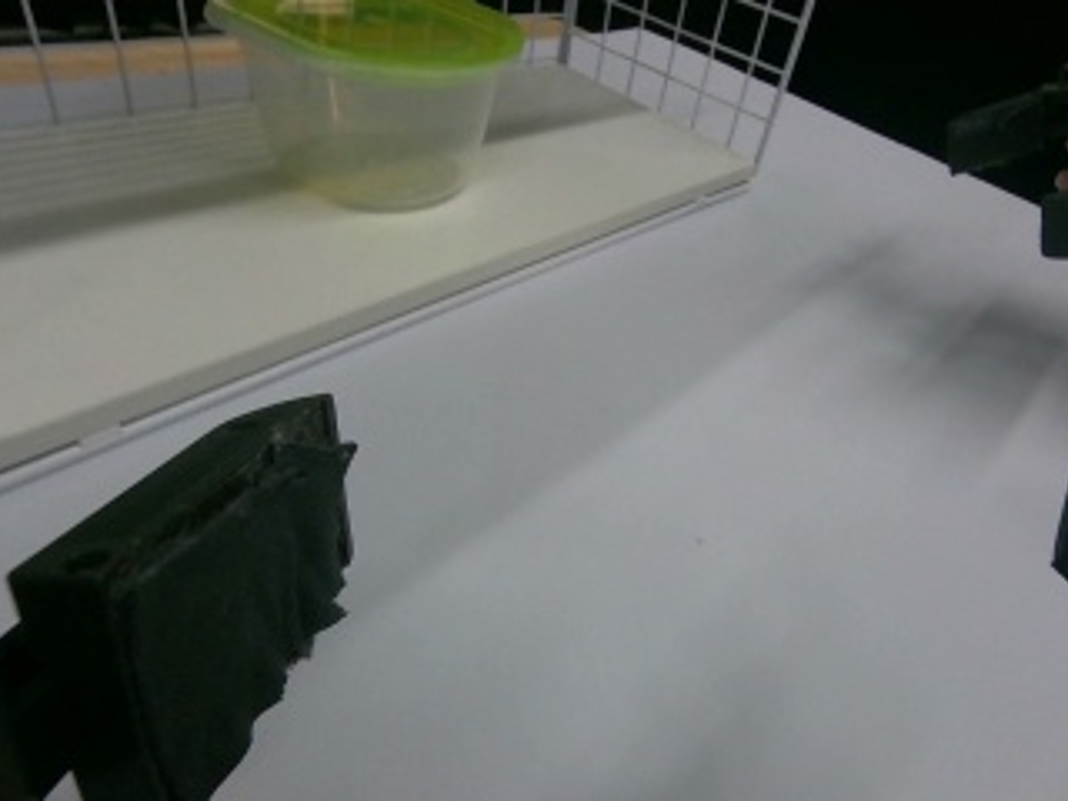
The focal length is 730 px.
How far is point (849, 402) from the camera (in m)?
0.282
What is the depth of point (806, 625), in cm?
19.8
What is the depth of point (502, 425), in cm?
23.0
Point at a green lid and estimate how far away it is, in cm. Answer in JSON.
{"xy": [435, 38], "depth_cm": 29.3}
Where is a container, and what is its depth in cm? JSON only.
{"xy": [375, 71], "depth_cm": 23.2}
